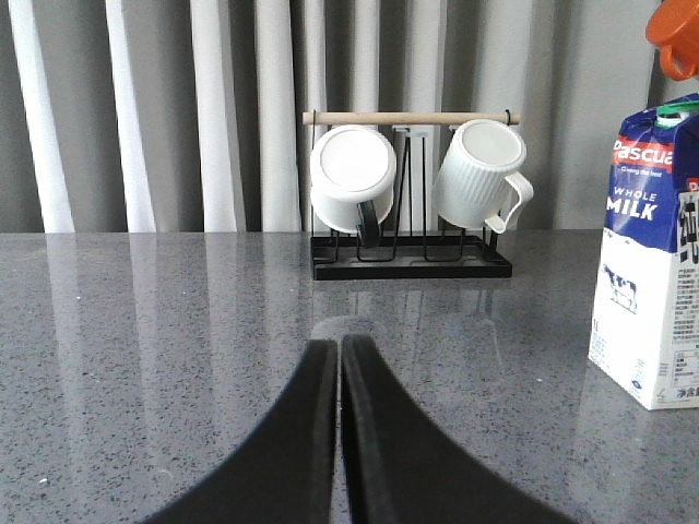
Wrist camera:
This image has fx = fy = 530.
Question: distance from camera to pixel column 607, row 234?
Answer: 38.2 cm.

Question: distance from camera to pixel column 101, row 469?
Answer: 29.6 cm.

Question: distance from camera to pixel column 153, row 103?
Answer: 72.5 cm.

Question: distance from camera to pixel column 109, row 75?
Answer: 74.4 cm.

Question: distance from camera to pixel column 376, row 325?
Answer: 47.7 cm.

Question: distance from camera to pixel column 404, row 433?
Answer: 7.5 cm.

